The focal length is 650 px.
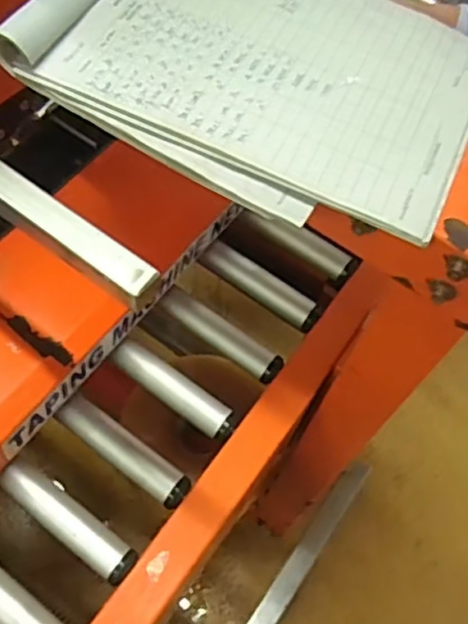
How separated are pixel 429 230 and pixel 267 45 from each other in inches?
6.80

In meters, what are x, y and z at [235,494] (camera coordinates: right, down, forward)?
(0.001, 0.157, 0.568)

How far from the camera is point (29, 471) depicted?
1.869 feet

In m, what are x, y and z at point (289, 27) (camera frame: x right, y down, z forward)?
(0.039, -0.201, 0.450)

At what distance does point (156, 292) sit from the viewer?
0.62 m

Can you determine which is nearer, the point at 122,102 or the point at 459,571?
the point at 122,102

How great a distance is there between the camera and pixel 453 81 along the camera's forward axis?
1.458 feet

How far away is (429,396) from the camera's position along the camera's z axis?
1.45 m

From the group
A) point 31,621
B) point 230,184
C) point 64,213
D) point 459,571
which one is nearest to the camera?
point 64,213

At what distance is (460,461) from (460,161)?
44.96 inches

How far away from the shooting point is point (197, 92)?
411 mm

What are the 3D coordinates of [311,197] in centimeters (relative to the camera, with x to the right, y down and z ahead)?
(4.7, -6.9, 38.9)

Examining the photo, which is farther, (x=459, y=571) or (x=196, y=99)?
(x=459, y=571)

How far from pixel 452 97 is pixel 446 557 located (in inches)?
46.47

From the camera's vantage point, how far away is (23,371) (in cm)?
52.7

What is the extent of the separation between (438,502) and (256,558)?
41.0cm

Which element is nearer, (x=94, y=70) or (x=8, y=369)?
(x=94, y=70)

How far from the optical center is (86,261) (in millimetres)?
335

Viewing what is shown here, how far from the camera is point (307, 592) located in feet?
4.30

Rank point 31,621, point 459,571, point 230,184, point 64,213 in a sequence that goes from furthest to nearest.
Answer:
point 459,571, point 31,621, point 230,184, point 64,213

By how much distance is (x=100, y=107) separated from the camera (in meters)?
0.40

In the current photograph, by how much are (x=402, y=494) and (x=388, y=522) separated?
0.218 ft

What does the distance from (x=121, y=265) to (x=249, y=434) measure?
30.3 centimetres
